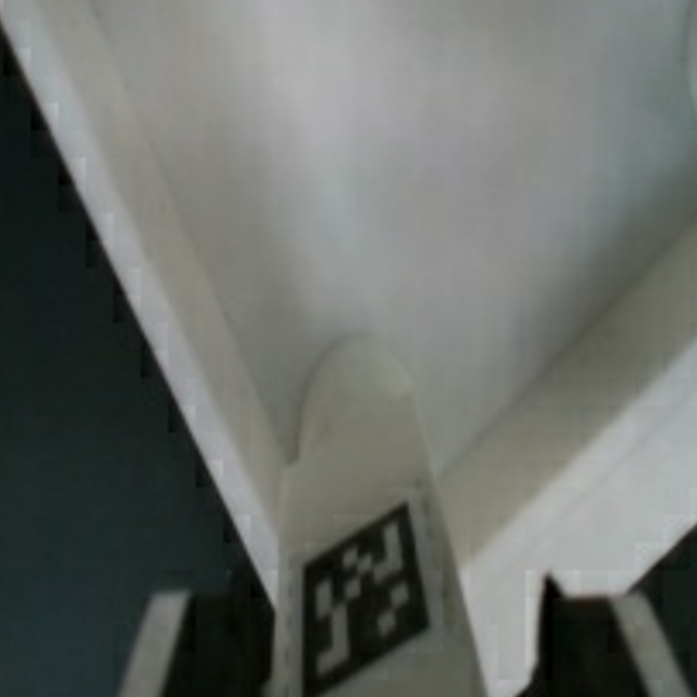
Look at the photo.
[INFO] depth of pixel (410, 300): 5.6 inches
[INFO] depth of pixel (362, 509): 4.0 inches
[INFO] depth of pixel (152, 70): 5.0 inches
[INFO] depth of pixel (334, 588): 3.7 inches
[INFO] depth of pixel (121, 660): 6.4 inches
